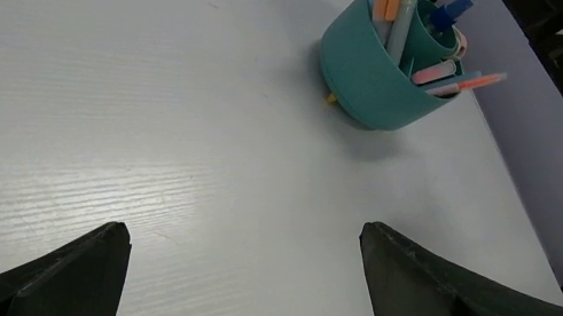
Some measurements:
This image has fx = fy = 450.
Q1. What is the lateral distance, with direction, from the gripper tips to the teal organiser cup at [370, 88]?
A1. 116 mm right

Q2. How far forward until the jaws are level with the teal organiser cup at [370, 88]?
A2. ~273 mm

